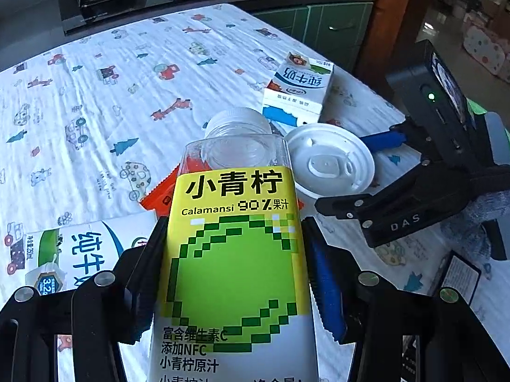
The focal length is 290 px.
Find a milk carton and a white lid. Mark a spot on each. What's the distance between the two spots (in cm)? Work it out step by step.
Milk carton: pixel (296, 92), depth: about 29.9 cm
White lid: pixel (332, 163), depth: about 28.3 cm
Offset in the image plane: about 8.3 cm
Depth offset = 29.9 - 28.3 = 1.6 cm
Straight-line distance = sqrt(offset in the image plane^2 + depth offset^2) = sqrt(8.3^2 + 1.6^2) = 8.5 cm
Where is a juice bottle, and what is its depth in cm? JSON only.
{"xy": [234, 365], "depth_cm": 6.7}
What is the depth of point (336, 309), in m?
0.070
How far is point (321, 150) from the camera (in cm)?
29.5
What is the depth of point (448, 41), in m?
2.926
